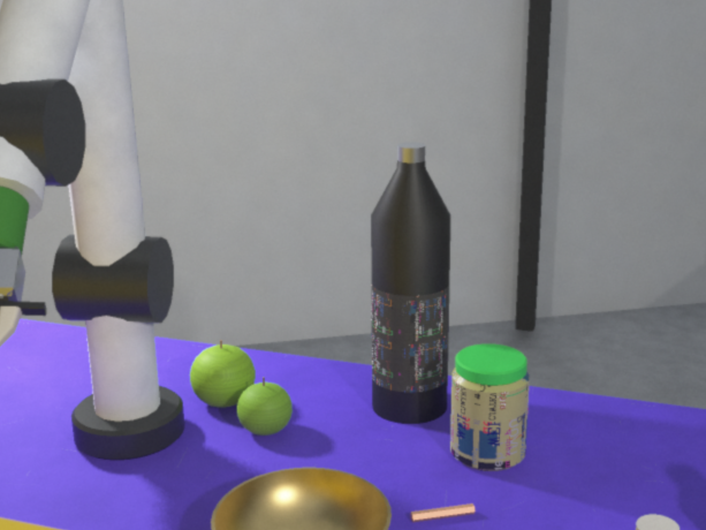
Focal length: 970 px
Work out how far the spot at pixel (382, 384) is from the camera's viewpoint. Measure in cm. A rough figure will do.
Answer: I'd say 110 cm.
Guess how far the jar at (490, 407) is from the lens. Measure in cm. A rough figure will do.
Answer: Roughly 97 cm from the viewpoint.
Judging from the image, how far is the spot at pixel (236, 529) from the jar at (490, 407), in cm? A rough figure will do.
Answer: Straight line: 27 cm.
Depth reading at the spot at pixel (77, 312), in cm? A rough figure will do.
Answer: About 100 cm from the camera.
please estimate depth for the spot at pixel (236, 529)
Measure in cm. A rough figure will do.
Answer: The spot at pixel (236, 529) sits about 88 cm away.
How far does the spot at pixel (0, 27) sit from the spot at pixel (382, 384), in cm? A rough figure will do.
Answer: Somewhere around 54 cm.
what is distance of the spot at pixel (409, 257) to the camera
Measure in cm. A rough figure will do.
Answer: Maybe 103 cm.
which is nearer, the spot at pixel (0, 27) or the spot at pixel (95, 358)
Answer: The spot at pixel (0, 27), I think.
